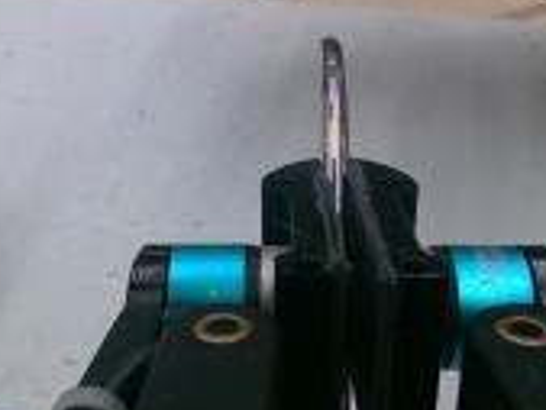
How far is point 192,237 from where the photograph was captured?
0.30m

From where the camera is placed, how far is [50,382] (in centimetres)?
25.2

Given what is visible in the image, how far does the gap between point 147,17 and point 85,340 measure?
23.0 centimetres

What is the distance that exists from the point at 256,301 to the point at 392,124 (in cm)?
27.6

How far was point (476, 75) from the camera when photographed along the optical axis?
37.8 cm

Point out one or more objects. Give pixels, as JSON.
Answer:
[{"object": "thin silver metal key ring", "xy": [331, 124]}]

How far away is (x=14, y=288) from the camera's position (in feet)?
0.93

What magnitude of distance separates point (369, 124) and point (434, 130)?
32 millimetres

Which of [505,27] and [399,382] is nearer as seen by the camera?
[399,382]

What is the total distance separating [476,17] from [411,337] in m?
0.38

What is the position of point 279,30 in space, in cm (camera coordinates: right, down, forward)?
(0.4, -10.2, 41.3)

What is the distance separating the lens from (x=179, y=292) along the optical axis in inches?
3.46

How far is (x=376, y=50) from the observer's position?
0.40 metres

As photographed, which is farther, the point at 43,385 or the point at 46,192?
the point at 46,192

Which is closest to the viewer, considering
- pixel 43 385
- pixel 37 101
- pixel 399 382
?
pixel 399 382

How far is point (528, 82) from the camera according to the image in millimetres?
374

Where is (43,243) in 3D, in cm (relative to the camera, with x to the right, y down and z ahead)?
(-9.8, 1.7, 29.9)

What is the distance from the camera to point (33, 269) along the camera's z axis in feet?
0.95
